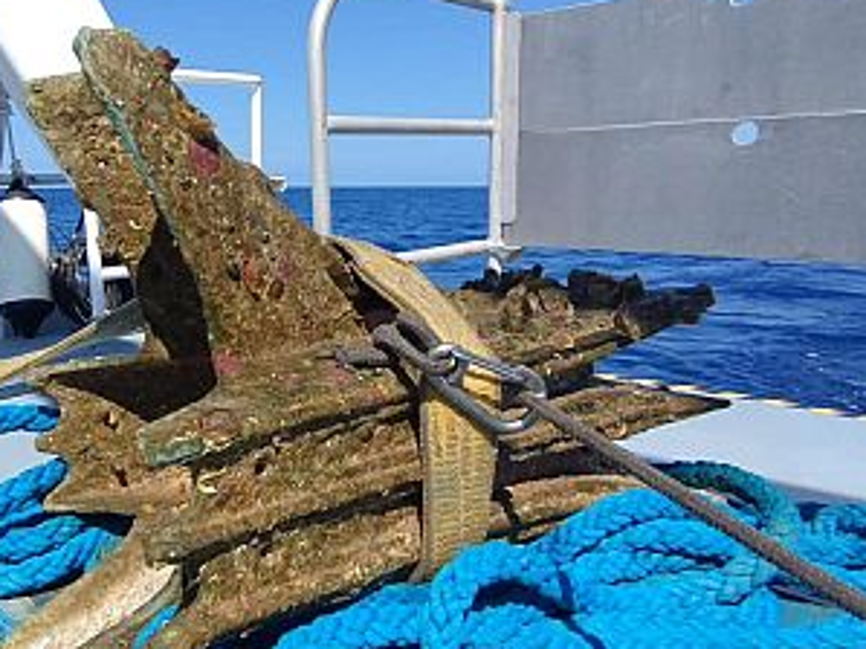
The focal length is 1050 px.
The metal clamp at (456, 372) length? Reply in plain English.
Looks like 18.9 centimeters.
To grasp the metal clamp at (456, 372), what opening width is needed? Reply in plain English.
Somewhere near 5.4 centimeters.
